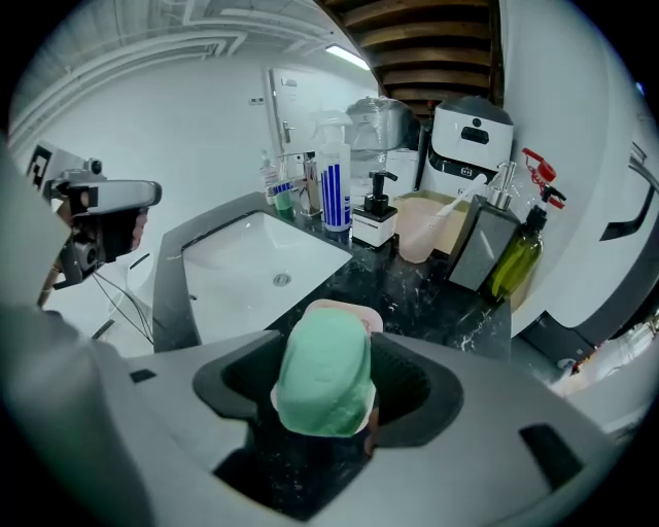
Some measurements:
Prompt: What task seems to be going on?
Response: Handling a bar of soap and its dish

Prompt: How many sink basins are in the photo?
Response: There is one sink basin.

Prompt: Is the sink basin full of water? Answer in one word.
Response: No

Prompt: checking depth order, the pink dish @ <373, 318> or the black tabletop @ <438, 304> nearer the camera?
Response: The pink dish

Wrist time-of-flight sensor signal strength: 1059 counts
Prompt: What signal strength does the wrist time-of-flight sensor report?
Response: The sensor reports a signal strength of 1059 counts.

